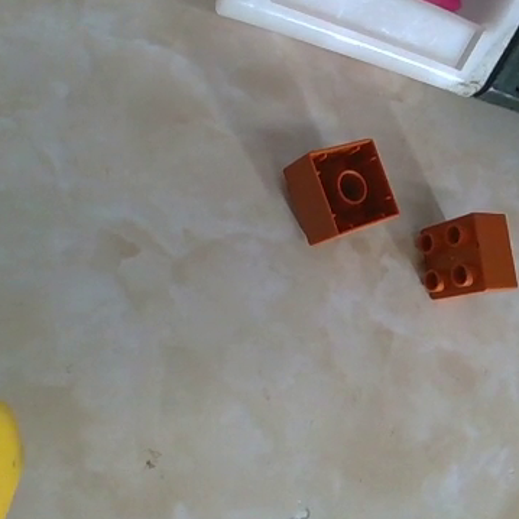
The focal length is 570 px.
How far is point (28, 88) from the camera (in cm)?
18.1
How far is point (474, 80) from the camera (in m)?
0.241
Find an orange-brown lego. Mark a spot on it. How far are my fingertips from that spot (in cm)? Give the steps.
Where the fingertips would meet: at (303, 435), depth ≈ 9.4 cm
Orange-brown lego: at (341, 194), depth ≈ 20.7 cm
Forward = object depth - fingertip depth = 20.7 - 9.4 = 11.3 cm
Right of the fingertips ≈ 1.5 cm
Down from the fingertips ≈ -4.6 cm
Straight-line distance = √(forward² + right² + down²) = √(11.3² + 1.5² + (-4.6)²) = 12.3 cm
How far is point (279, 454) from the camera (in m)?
0.195
